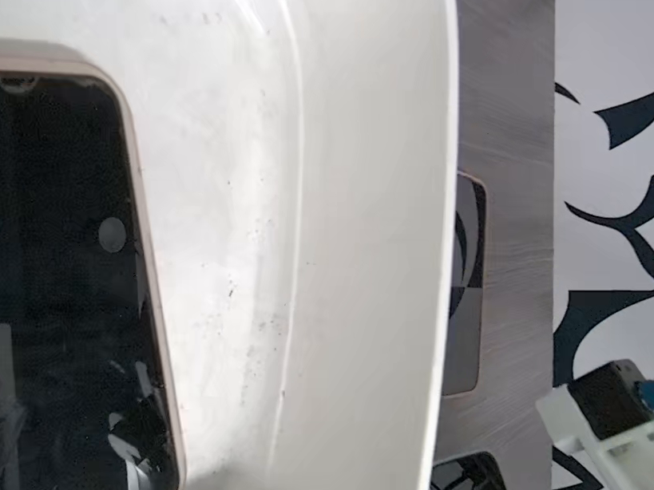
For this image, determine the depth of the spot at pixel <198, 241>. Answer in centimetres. 21.4
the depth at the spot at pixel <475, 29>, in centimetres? 47.5
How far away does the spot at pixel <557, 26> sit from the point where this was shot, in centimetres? 68.3
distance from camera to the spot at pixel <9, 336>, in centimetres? 13.6
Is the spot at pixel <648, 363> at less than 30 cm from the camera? no
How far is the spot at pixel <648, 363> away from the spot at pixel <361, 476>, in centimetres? 52.5
